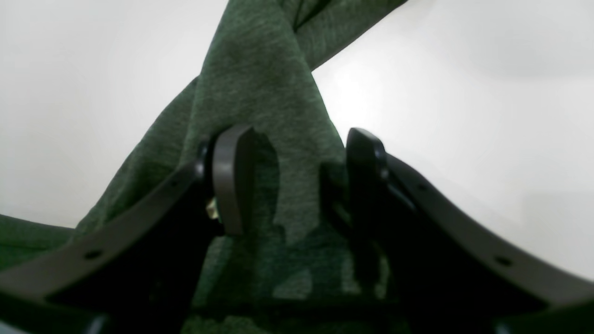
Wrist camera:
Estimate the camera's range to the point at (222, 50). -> 0.102m.
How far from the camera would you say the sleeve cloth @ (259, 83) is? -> I'd estimate 0.104m.
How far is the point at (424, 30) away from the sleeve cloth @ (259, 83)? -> That's roughly 0.071m.
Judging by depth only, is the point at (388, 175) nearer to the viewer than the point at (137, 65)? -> yes
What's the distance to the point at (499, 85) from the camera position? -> That's 0.101m.
